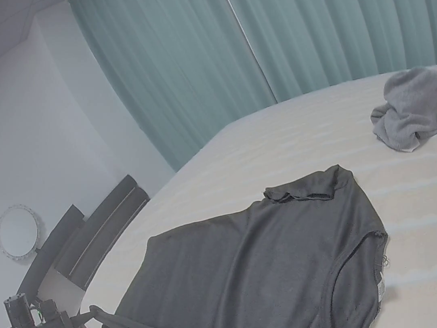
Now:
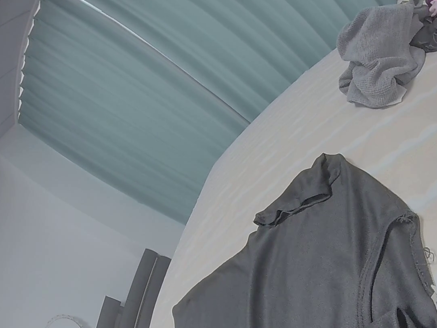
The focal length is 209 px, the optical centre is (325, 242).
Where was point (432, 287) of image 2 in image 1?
[380, 280]
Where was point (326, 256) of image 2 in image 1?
[314, 239]
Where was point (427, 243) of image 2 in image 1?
[387, 254]
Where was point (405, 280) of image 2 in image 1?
[364, 271]
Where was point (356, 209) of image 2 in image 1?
[347, 215]
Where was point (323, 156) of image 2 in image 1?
[337, 167]
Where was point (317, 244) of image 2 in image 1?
[310, 229]
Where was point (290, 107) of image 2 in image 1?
[321, 108]
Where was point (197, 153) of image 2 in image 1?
[216, 106]
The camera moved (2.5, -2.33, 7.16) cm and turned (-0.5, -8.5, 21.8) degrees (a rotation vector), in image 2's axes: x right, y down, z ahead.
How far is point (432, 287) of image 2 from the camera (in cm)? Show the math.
In image 1: (380, 280)
Lens distortion: too large to triangulate
Depth ≈ 14.1 cm
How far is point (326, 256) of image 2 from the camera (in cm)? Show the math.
In image 1: (314, 239)
Lens distortion: small
With the camera's turn undone = (314, 239) rotated by (0.5, 8.5, -21.8) degrees = (344, 236)
Parallax in y = 236 - 256 = -20 px
Pixels from centre = 236 - 242 = -6 px
Depth = (focal length * move down - pixels from centre * move ahead) / parallax = (209 * (-2.33) - (-6) * 7.16) / (-20) = (-486.97 - (-42.96)) / (-20) = -444.01 / (-20) = 22.2 cm
